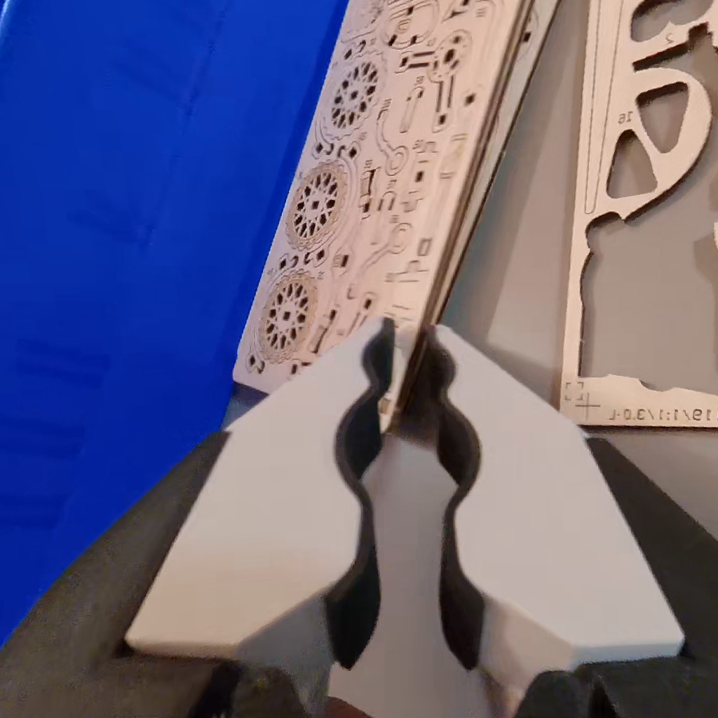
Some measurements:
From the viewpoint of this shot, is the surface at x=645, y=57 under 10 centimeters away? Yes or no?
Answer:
no
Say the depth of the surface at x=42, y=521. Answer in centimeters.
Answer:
18.6 centimeters.
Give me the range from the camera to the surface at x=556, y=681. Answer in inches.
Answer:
Around 2.2 inches.
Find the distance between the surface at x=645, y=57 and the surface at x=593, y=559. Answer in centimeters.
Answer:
Straight line: 12.7 centimeters.
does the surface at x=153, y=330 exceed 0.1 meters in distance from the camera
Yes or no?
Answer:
yes
